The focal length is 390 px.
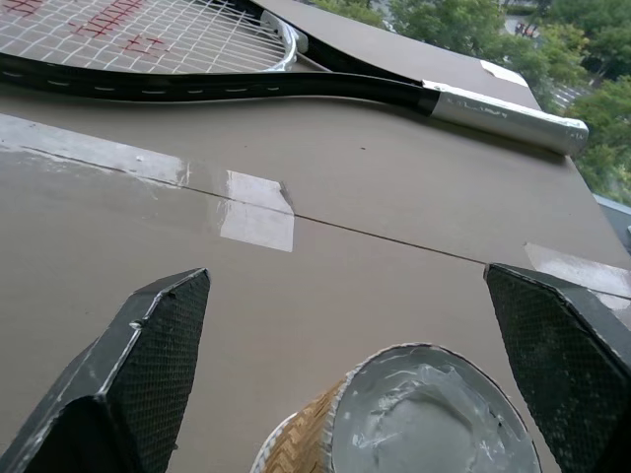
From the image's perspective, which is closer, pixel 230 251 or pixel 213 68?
pixel 230 251

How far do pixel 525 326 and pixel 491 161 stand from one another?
29.6cm

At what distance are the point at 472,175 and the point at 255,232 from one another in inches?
7.77

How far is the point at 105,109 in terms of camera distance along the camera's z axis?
0.851 ft

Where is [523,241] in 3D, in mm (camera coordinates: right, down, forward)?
(150, 4, 276)

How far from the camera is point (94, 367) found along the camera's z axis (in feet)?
0.20

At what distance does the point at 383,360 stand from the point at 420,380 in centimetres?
1.1

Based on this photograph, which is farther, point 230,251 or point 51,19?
point 51,19

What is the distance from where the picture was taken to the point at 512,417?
0.333 feet

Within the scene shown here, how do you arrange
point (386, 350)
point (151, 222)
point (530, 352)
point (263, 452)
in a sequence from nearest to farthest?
point (530, 352) → point (386, 350) → point (263, 452) → point (151, 222)

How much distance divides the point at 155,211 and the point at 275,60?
0.21 metres

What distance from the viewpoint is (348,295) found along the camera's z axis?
20.7 cm

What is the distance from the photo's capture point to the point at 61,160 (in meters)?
0.22

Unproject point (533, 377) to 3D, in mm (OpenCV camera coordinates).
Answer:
(47, 30, 82)

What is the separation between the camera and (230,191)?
237 mm

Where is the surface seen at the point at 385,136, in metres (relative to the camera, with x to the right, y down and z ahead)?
(0.062, -0.085, 0.328)

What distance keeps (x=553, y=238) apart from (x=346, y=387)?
0.26 m

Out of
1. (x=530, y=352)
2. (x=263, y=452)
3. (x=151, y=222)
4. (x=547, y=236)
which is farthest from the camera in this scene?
(x=547, y=236)

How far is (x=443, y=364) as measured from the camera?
10.7 centimetres

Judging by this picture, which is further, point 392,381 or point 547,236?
point 547,236

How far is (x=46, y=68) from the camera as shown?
24.0 centimetres

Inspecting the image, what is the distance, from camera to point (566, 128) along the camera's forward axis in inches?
14.79
